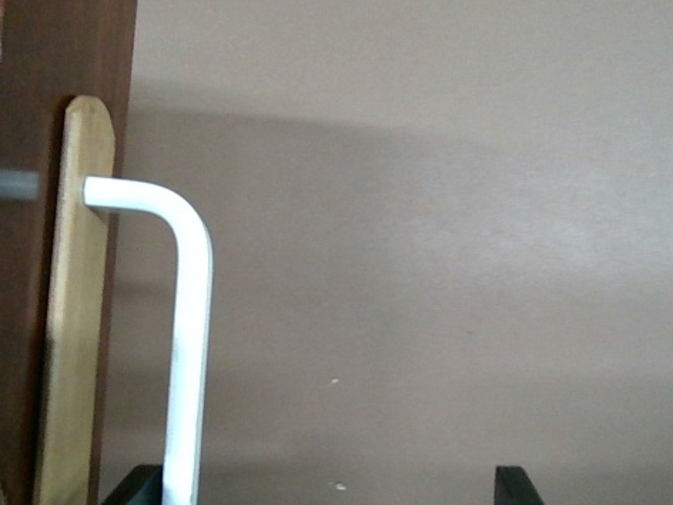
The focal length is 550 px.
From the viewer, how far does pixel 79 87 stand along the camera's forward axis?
145mm

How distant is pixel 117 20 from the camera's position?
16.9 centimetres

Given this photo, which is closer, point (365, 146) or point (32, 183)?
point (32, 183)

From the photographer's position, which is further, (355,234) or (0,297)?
(355,234)

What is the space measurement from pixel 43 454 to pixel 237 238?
17.3 cm

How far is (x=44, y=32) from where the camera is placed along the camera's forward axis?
12.8 cm

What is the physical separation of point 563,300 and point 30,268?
0.839 feet

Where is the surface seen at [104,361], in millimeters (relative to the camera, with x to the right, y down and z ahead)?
(-68, 32, 165)

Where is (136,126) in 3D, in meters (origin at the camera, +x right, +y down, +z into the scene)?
(-0.103, -0.065, 0.295)

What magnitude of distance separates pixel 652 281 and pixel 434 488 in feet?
0.542

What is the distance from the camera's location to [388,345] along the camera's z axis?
0.288m

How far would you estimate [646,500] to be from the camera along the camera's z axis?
0.284 meters

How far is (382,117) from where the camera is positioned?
30.0cm

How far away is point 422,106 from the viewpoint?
301mm

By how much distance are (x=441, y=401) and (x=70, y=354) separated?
0.653ft

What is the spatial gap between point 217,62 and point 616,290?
24.8 centimetres

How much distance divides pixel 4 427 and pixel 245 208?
0.614 ft

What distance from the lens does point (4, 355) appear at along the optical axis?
0.117 meters

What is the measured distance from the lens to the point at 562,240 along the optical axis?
0.297 m

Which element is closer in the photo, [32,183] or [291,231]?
[32,183]

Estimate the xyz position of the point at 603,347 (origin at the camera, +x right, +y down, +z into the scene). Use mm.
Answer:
(146, 52, 291)
